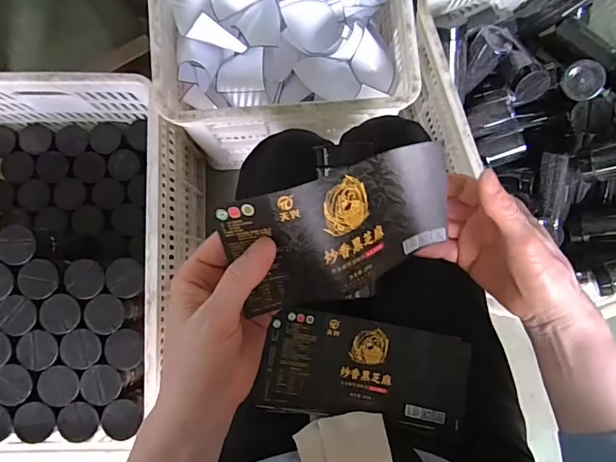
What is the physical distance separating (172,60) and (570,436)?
747mm

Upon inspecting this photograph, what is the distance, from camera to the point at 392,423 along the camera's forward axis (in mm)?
427

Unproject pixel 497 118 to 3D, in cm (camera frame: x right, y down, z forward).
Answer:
(35.8, -21.3, 82.0)

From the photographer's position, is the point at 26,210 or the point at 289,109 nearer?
the point at 289,109

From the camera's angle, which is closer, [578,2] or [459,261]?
[459,261]

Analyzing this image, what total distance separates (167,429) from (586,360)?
1.022 ft

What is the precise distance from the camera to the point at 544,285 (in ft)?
1.05

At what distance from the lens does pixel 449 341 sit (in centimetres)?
43.1

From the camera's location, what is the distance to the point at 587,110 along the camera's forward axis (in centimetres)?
75.4

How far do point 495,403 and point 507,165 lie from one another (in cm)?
52.4

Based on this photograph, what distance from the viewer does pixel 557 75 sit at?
0.76m

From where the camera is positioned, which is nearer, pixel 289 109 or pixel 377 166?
pixel 377 166

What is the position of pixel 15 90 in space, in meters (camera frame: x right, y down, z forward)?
(-0.477, -0.230, 0.742)

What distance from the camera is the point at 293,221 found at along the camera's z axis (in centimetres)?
28.8

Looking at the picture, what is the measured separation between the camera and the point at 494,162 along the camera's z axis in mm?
821

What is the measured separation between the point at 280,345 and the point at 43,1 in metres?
1.09

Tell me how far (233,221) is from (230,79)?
0.54 meters

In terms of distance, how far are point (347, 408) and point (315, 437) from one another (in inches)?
1.98

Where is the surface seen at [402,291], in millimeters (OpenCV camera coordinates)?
(100, 63, 460)

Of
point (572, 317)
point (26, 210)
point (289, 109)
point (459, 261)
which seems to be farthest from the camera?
point (26, 210)

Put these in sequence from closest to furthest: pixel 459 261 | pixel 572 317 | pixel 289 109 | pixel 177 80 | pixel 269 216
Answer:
pixel 269 216
pixel 572 317
pixel 459 261
pixel 289 109
pixel 177 80

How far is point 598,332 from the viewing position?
0.33m

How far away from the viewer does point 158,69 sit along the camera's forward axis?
2.299ft
